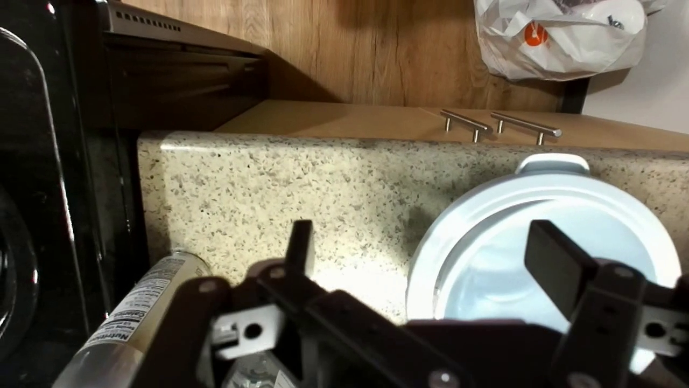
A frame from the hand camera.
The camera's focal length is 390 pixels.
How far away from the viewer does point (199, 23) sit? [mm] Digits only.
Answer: 1058
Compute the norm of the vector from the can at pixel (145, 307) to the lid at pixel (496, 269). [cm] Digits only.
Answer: 28.9
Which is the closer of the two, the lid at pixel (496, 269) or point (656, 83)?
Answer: lid at pixel (496, 269)
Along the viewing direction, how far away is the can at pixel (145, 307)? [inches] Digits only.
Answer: 11.0
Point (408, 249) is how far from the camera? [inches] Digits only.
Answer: 14.0
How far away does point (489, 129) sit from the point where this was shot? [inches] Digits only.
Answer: 21.7
